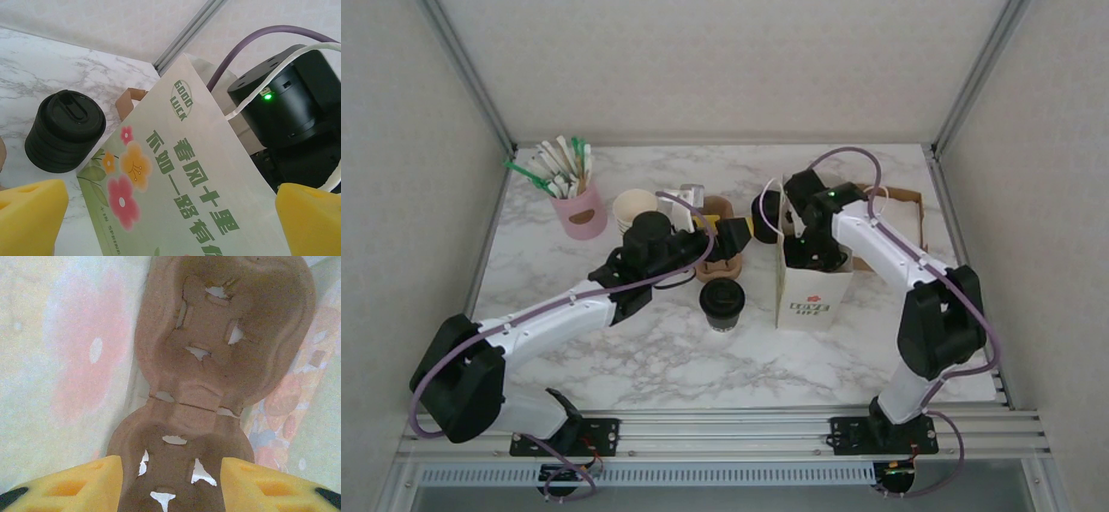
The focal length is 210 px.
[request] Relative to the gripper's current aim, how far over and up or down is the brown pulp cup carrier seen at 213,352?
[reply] Move the gripper 1.3 inches to the right and 1.0 inches up.
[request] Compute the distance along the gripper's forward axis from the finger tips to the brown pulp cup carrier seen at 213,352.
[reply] 4.0 inches ahead.
